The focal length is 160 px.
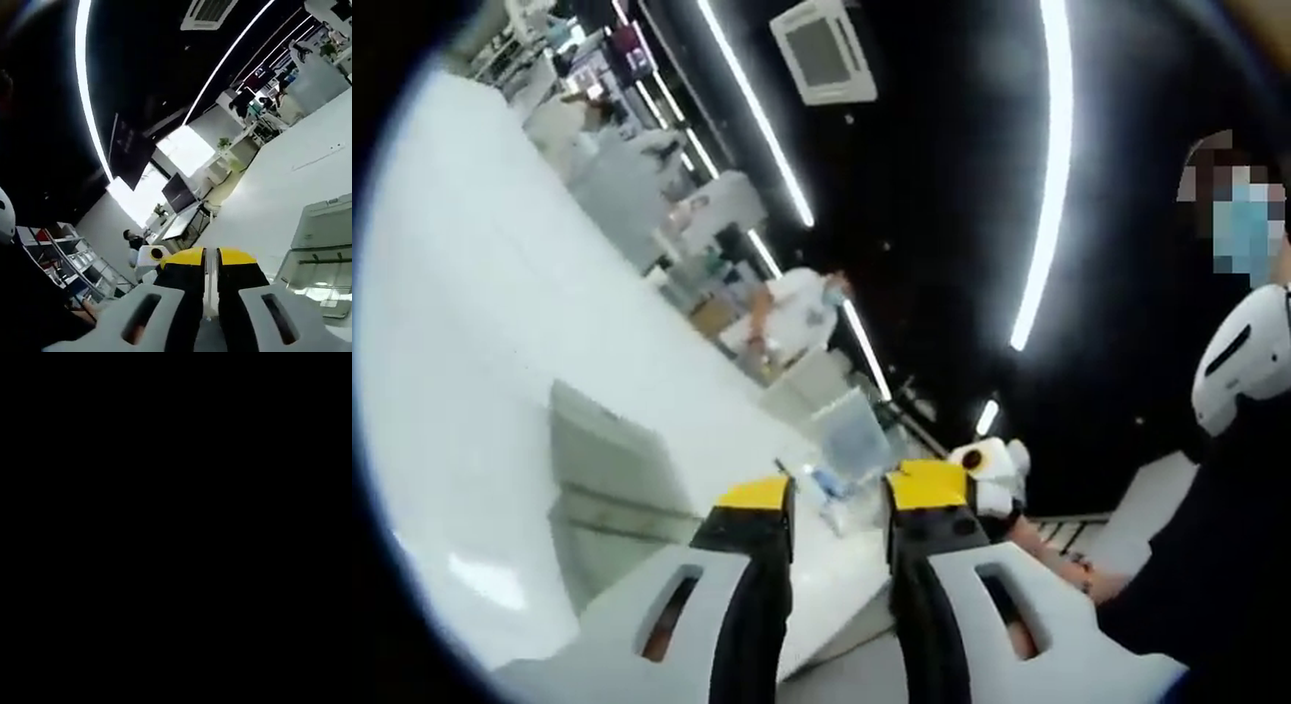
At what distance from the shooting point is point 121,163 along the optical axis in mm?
1170

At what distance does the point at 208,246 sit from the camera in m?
0.652

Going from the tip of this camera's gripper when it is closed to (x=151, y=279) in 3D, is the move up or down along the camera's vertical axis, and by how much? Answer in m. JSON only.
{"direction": "down", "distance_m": 0.090}

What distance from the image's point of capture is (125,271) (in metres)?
3.848

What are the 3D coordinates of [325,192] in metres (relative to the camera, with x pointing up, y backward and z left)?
(-0.042, -0.262, -0.386)

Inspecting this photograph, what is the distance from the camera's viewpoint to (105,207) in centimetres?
442.5

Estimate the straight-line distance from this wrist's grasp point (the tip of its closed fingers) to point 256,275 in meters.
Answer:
0.062

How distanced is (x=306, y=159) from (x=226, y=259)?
0.621m

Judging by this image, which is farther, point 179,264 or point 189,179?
point 189,179

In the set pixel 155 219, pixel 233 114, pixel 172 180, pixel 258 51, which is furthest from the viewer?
pixel 233 114

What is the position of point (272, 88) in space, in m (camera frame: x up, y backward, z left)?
(1.817, -2.313, -1.837)

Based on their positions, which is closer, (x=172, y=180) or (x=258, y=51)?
(x=172, y=180)

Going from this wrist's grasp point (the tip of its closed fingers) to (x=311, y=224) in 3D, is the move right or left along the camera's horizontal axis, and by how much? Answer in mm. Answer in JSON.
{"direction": "right", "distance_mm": 249}

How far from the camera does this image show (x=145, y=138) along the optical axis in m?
0.840

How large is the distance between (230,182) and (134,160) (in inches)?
142.80

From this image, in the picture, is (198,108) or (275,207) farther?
(198,108)

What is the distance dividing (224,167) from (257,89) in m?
2.873

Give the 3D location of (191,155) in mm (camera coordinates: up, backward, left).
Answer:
(726, -5549, -561)

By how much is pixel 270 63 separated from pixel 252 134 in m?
2.958

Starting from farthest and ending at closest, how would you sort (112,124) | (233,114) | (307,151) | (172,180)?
(233,114) → (112,124) → (172,180) → (307,151)

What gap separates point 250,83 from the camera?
7.900 ft

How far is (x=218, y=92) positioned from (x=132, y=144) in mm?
5732

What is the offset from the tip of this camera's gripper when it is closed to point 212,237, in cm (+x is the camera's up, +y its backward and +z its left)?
(-23.9, -57.1, -13.6)

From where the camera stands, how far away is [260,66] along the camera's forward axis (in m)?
2.087

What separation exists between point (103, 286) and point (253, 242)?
2.611 metres

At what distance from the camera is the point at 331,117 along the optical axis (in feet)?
1.408

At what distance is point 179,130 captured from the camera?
19.155ft
